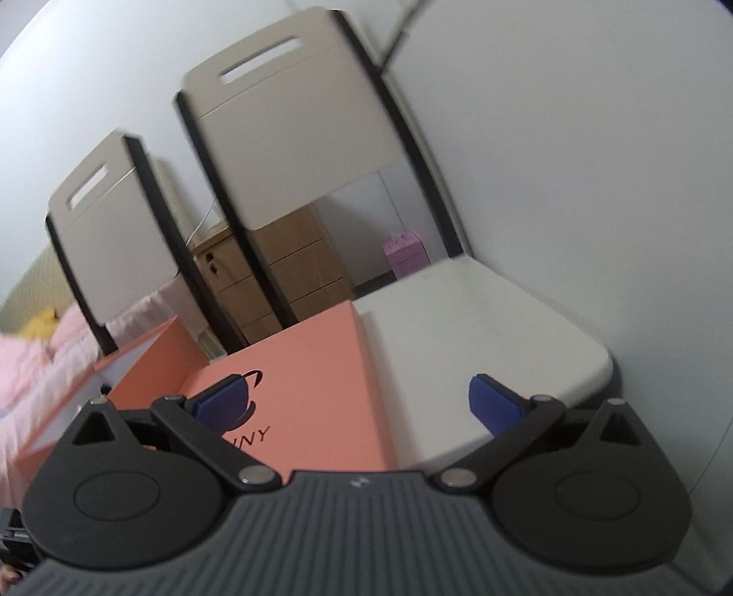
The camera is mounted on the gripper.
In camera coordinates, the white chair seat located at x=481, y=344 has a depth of 321 mm.
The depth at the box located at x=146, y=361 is 427 mm.
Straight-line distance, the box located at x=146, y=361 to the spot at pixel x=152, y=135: 1274 mm.
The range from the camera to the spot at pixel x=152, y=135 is 1203 mm.
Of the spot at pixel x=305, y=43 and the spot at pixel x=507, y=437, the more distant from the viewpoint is the spot at pixel x=305, y=43.
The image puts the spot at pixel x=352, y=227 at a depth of 1445 mm.
